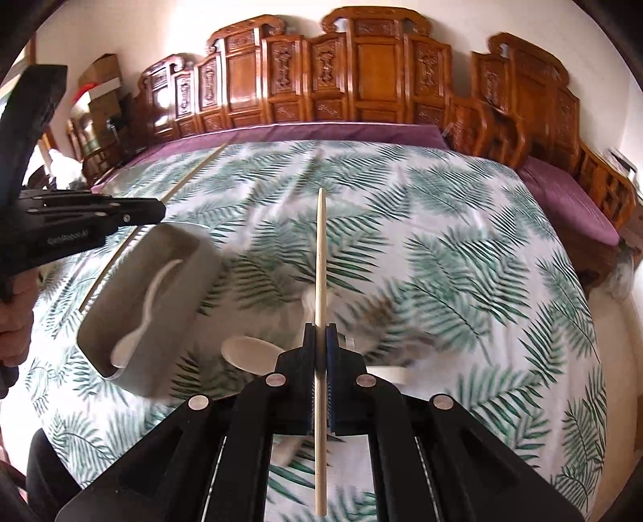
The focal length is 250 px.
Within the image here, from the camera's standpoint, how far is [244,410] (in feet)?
0.210

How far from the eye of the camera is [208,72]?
0.990 m

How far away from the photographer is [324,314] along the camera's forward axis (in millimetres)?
124

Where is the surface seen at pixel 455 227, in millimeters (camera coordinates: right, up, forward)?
(193, 63, 312)

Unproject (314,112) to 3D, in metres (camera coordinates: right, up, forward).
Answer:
(-0.028, 0.788, 1.047)

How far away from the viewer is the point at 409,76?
81.3cm

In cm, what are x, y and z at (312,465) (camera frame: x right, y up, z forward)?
(-0.6, -15.2, 15.0)

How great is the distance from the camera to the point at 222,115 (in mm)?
1146

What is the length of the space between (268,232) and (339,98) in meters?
1.014

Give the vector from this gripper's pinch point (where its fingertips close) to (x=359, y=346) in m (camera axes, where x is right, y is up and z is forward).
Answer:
(0.035, -0.032, 0.088)

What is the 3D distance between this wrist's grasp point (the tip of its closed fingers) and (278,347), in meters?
0.088

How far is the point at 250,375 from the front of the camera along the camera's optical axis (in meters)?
0.205

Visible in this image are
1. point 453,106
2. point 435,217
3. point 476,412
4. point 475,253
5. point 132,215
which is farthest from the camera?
point 453,106

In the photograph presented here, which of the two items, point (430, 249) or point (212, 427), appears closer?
point (212, 427)

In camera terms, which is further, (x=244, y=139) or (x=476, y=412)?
(x=244, y=139)

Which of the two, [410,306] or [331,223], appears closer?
[410,306]

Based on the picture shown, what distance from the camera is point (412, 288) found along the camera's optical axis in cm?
25.4

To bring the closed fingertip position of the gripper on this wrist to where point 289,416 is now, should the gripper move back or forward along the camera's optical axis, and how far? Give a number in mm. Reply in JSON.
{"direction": "back", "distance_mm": 62}

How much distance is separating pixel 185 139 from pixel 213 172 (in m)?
1.071

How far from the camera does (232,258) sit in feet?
1.002

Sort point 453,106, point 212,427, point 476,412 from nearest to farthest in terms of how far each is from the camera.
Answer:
point 212,427 → point 476,412 → point 453,106

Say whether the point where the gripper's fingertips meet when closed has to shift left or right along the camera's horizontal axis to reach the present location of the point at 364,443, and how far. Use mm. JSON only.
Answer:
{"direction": "right", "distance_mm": 34}

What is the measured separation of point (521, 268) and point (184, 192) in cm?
61.9

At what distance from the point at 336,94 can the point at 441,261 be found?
3.543ft

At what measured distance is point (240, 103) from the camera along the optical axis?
1.084 m

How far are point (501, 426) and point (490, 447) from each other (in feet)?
0.583

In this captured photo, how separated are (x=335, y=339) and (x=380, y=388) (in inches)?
1.43
